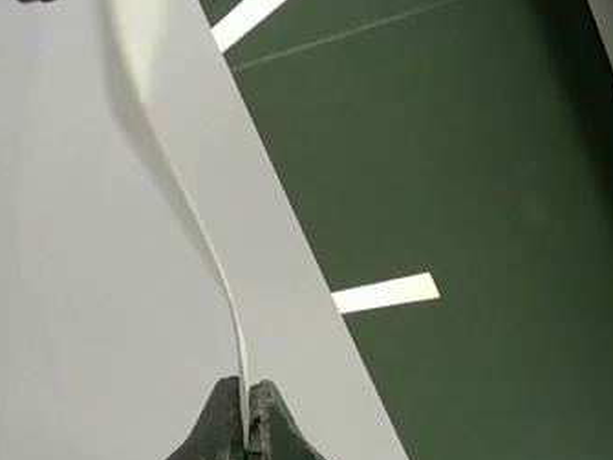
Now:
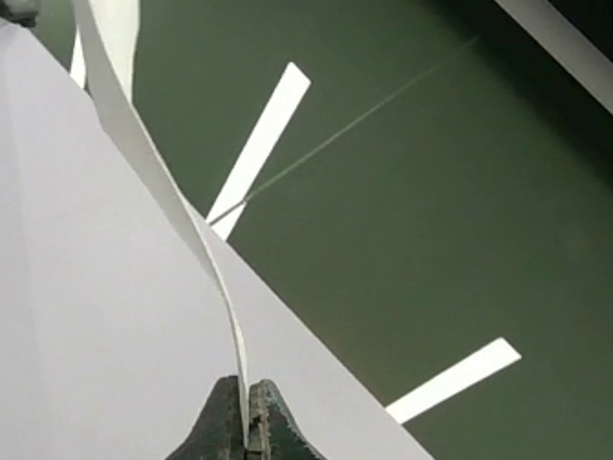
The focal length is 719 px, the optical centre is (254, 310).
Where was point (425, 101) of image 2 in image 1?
[465, 22]
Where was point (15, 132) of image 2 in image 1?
out of view
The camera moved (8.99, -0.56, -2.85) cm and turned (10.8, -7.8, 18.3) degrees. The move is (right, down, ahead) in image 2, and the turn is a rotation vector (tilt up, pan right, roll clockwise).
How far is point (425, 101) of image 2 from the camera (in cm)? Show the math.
Same point in image 1: (465, 22)
Lens distortion: small
With the camera's turn undone = (465, 22) rotated by (-10.8, 7.8, -18.3) degrees = (478, 95)
Parallax in x = 478 − 425 = 53 px
Pixels from centre = 478 − 254 = 224 px
Depth = (focal length × move right − pixels from centre × move ahead) / parallax = (719 × 8.99 − 224 × (-2.85)) / 53 = (6463.81 − (-638.4)) / 53 = 7102.21 / 53 = 134.0 cm
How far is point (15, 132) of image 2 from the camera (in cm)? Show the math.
Same point in image 1: out of view, so can't triangulate
Estimated depth ≈ 90.4 cm
